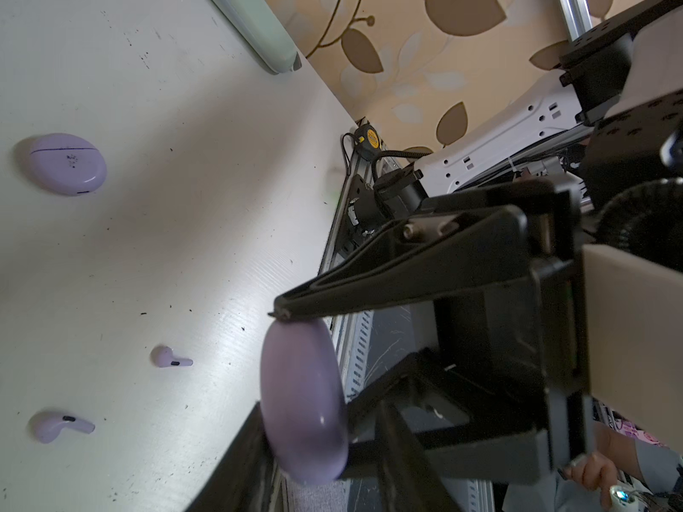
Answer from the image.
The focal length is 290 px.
When the earbud at (170, 356) and the point at (192, 139) are compared by distance to the camera, the closer is the earbud at (170, 356).
When the point at (590, 259) and the point at (243, 464) are compared by distance to the camera, the closer is the point at (243, 464).
When the point at (173, 420) and the point at (613, 248) are compared by distance to the camera, the closer is the point at (613, 248).
